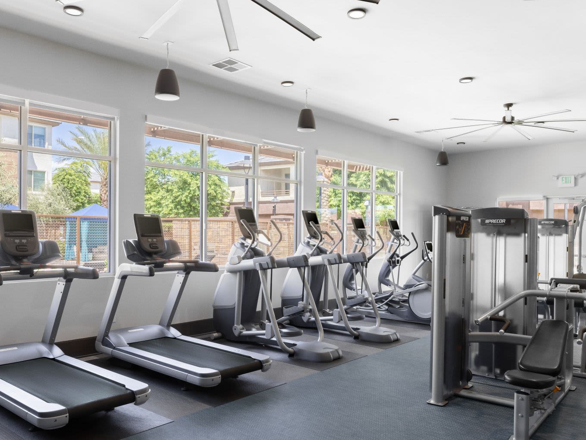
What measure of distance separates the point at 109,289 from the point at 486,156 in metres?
9.29

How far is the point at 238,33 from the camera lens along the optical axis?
5.15m

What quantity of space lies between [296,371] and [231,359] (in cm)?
74

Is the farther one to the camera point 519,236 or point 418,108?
point 418,108

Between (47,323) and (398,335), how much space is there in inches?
167

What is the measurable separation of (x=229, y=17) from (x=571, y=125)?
309 inches

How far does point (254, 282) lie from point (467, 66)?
367 centimetres

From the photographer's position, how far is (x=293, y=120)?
330 inches

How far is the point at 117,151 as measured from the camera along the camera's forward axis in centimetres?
594

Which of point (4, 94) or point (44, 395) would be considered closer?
point (44, 395)

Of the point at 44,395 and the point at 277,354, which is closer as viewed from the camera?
the point at 44,395

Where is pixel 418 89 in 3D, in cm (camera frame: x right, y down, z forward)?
(175, -182, 700)

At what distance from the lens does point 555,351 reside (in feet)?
10.8

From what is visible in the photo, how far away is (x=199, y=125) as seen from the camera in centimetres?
688

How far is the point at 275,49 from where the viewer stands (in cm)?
556

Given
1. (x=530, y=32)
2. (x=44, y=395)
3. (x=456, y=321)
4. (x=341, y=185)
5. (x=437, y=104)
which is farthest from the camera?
(x=341, y=185)

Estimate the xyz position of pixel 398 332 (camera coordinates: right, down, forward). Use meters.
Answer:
(1.51, 1.60, 7.02)

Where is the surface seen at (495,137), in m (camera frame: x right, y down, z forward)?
(4.13, -1.67, 10.18)

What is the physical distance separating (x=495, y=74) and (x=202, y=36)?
3.64 metres

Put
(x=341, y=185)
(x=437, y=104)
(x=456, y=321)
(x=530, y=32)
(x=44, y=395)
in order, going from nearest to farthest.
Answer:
1. (x=44, y=395)
2. (x=456, y=321)
3. (x=530, y=32)
4. (x=437, y=104)
5. (x=341, y=185)

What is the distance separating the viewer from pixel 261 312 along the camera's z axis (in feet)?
24.0

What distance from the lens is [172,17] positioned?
15.3ft

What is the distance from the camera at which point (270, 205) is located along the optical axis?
318 inches
